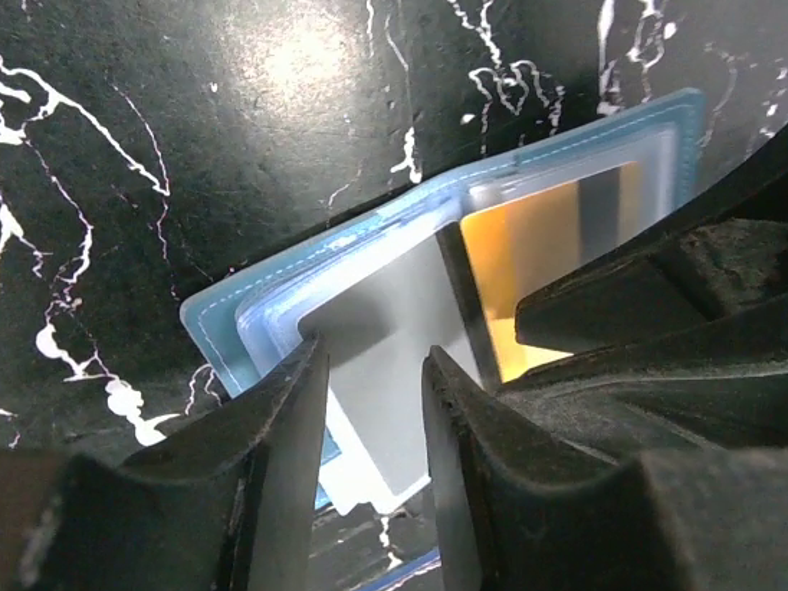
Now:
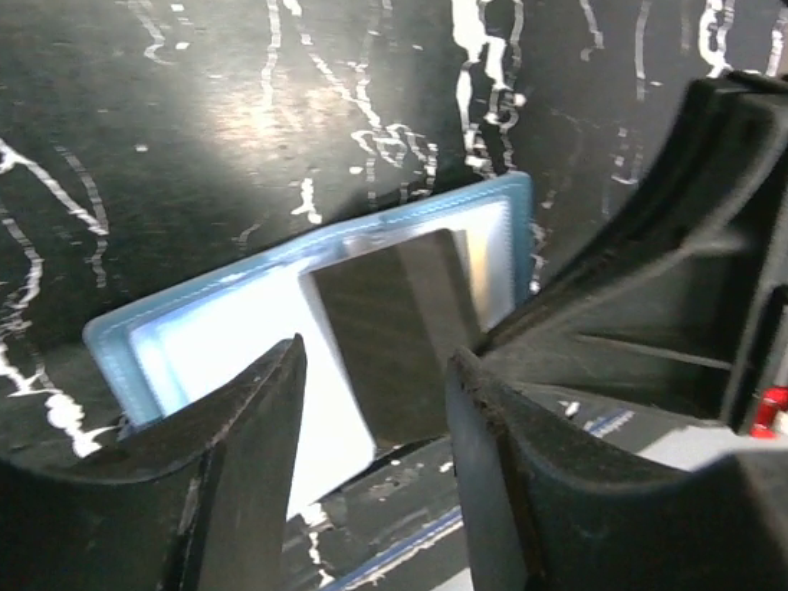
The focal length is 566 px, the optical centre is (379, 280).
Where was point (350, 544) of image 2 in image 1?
[422, 529]
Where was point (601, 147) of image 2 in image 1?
[755, 93]
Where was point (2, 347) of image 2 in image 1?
[50, 327]
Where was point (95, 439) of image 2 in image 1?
[158, 426]
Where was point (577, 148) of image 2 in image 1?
[726, 94]
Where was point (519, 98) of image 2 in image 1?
[669, 28]
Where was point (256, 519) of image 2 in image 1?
on the gripper
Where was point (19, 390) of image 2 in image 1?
[74, 375]
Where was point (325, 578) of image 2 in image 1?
[393, 561]
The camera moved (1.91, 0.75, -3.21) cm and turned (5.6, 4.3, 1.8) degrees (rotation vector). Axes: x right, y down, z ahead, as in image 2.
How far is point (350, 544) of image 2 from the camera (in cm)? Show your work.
Match in image 1: (422, 529)
Lens distortion: small
Without the rotation = (422, 529) rotated by (-5.6, -4.3, -1.8) degrees = (390, 596)
Parallax in y = 596 - 544 = 52 px
Pixels from centre = 596 - 280 = 316 px
Depth = (focal length * move down - pixels from centre * move ahead) / parallax = (566 * 0.75 - 316 * (-3.21)) / 52 = (424.5 - (-1014.36)) / 52 = 1438.86 / 52 = 27.7 cm
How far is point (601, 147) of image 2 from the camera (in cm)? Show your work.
Match in image 1: (755, 93)
Lens distortion: small
Without the rotation = (755, 93) rotated by (-5.6, -4.3, -1.8) degrees = (683, 149)
Parallax in x = 683 - 601 = 82 px
Pixels from centre = 683 - 379 = 304 px
Depth = (focal length * move right - pixels from centre * move ahead) / parallax = (566 * 1.91 - 304 * (-3.21)) / 82 = (1081.06 - (-975.84)) / 82 = 2056.9 / 82 = 25.1 cm
